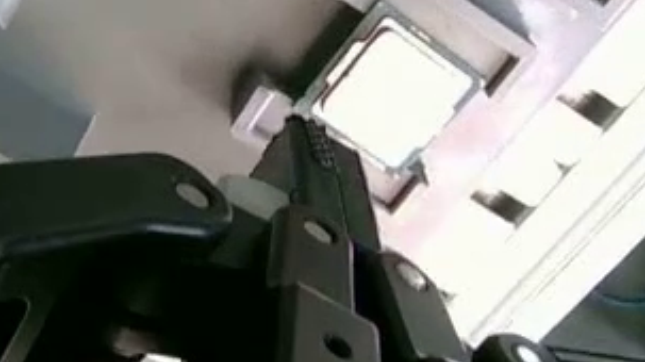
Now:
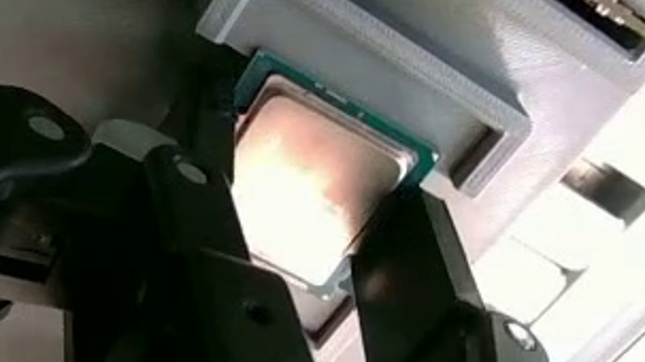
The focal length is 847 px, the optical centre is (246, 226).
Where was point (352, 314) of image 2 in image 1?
[417, 187]
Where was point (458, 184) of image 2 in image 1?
[490, 94]
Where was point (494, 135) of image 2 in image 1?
[514, 60]
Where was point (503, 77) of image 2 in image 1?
[520, 23]
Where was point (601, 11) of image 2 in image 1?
out of view
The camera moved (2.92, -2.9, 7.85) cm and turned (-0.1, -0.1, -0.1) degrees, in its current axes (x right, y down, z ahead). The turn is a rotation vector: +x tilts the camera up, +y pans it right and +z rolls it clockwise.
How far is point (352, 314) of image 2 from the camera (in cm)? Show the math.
In image 1: (417, 187)
Lens distortion: small
Corrected for the turn = (417, 187) rotated by (0.1, 0.1, 0.1) degrees = (419, 186)
Disparity in y = 186 − 314 = -128 px
Pixels from centre = 186 − 226 = -40 px
Depth = (focal length × move down − pixels from centre × move ahead) / disparity = (847 × (-2.9) − (-40) × 7.85) / (-128) = (-2456.3 − (-314)) / (-128) = -2142.3 / (-128) = 16.7 cm
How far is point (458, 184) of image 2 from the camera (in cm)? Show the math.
In image 1: (490, 94)
Lens distortion: small
Corrected for the turn = (490, 94) rotated by (0.1, 0.1, 0.1) degrees = (492, 93)
Disparity in y = 93 − 184 = -91 px
Pixels from centre = 93 − 226 = -133 px
Depth = (focal length × move down − pixels from centre × move ahead) / disparity = (847 × (-2.9) − (-133) × 7.85) / (-91) = (-2456.3 − (-1044.05)) / (-91) = -1412.25 / (-91) = 15.5 cm
